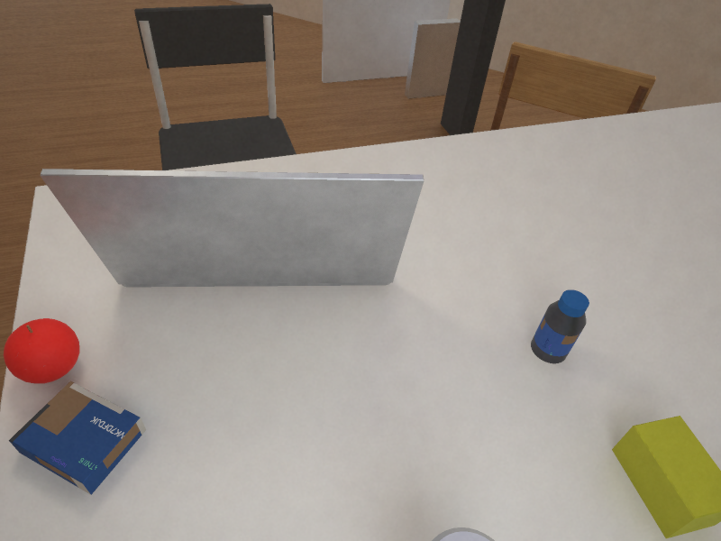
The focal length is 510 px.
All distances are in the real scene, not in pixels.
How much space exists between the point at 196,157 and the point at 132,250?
47.64 inches

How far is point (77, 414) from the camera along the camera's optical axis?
0.505 metres

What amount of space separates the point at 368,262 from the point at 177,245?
22.4 centimetres

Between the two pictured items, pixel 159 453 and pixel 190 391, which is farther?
pixel 190 391

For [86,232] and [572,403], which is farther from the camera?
[572,403]

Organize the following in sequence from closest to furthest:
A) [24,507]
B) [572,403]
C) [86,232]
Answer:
[24,507]
[86,232]
[572,403]

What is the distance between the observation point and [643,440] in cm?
49.8

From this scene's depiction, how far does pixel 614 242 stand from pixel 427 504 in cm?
51.8

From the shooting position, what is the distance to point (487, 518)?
48.7cm

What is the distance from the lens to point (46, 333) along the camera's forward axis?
1.733 ft

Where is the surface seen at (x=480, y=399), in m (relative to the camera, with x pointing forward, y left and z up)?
(0.578, -0.136, -0.146)

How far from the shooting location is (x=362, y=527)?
0.474m

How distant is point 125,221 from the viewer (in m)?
0.533

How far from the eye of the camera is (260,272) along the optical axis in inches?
25.42

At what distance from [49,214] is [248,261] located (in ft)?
1.159

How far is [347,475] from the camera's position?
50.7 centimetres

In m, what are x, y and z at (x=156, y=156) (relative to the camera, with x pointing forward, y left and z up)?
(2.495, 0.992, 0.554)

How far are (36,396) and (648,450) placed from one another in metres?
0.623

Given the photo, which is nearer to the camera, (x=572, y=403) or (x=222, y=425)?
(x=222, y=425)

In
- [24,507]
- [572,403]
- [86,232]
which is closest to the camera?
[24,507]

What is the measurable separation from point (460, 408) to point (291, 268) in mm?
261

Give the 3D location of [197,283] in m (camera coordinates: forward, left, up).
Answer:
(0.663, 0.210, -0.017)

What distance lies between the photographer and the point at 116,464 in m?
0.498
